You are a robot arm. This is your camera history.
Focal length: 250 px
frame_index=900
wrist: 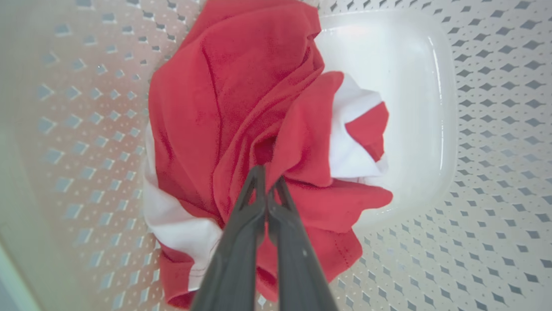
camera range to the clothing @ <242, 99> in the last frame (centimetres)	19
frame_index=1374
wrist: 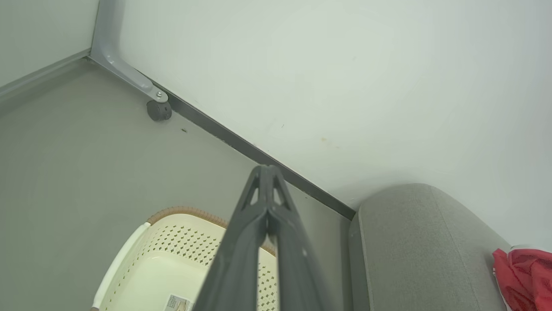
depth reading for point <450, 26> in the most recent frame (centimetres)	52
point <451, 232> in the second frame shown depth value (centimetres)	58
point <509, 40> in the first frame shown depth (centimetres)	17
